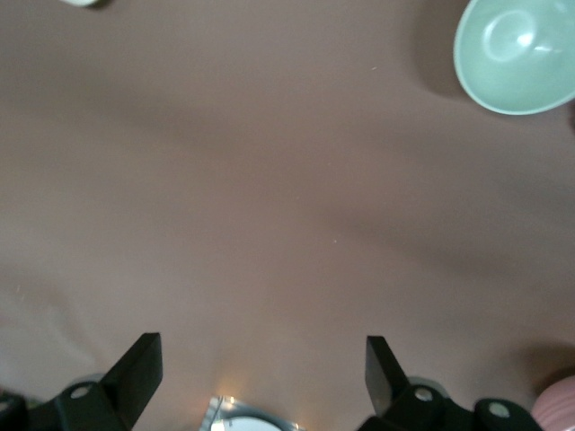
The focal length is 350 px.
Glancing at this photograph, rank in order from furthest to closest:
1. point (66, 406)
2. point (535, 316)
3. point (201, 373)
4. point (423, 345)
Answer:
1. point (201, 373)
2. point (423, 345)
3. point (535, 316)
4. point (66, 406)

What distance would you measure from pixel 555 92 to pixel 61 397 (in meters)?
0.387

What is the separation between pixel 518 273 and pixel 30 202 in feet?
2.235

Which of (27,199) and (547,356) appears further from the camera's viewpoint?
(27,199)

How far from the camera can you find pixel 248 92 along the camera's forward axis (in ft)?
1.255

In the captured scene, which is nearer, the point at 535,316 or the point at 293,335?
the point at 535,316

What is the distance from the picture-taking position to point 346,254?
0.457 meters

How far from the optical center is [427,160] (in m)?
0.382

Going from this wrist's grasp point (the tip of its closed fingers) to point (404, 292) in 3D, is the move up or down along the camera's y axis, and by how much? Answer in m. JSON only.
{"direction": "down", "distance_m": 0.042}

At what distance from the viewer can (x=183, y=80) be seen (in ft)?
1.278

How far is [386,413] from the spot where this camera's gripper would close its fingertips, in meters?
0.078

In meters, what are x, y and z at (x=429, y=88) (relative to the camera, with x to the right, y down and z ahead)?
(0.141, -0.130, 0.348)

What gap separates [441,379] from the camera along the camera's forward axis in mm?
532

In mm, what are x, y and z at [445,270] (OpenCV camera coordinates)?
(198, 69, 442)

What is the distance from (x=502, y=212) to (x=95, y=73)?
1.634ft

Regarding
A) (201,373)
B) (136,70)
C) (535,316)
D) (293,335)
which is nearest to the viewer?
(136,70)

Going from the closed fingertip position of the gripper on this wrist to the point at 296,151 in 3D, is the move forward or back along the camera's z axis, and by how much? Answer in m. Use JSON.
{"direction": "forward", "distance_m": 0.241}

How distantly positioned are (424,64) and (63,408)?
1.223 ft

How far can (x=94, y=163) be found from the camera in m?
0.462

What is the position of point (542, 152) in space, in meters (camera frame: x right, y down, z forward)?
(0.262, -0.067, 0.357)

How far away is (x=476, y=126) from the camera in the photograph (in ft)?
1.172

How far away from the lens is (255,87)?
0.379m

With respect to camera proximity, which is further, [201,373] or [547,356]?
[201,373]

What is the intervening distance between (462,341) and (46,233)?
25.40 inches

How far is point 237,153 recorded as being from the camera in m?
0.419

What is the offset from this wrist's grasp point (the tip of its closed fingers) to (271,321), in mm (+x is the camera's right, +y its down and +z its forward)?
(-17, 101, 374)

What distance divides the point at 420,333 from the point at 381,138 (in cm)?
29.2
